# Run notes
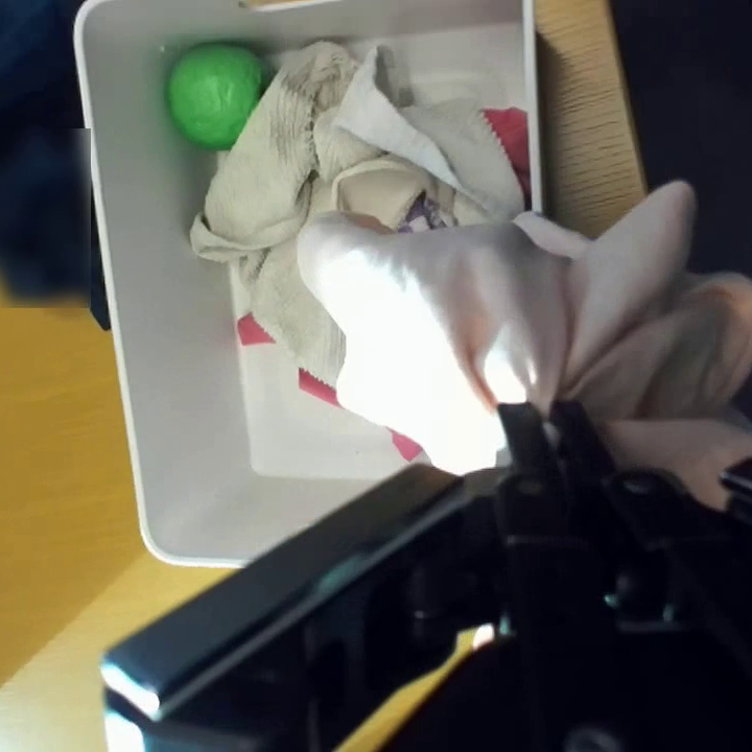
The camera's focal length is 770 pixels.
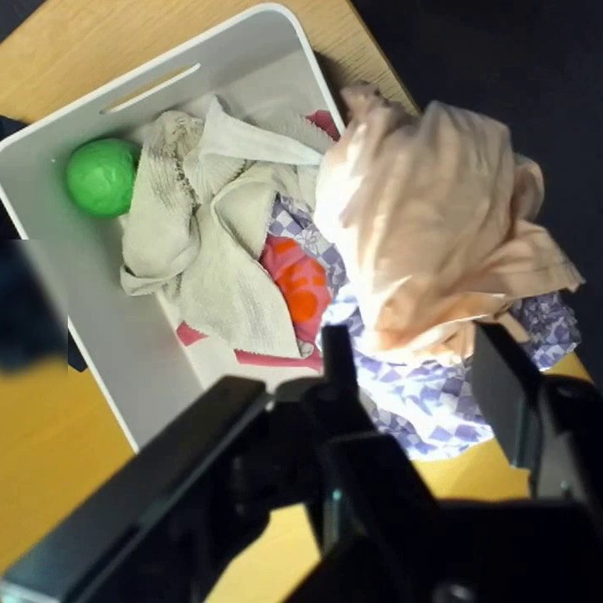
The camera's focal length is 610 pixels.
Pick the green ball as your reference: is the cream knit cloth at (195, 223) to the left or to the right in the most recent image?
right
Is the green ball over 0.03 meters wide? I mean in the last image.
yes
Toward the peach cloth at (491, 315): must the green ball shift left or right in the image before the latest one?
right
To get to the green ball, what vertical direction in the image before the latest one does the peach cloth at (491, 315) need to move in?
up
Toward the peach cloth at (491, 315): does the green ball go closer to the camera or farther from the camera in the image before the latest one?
closer
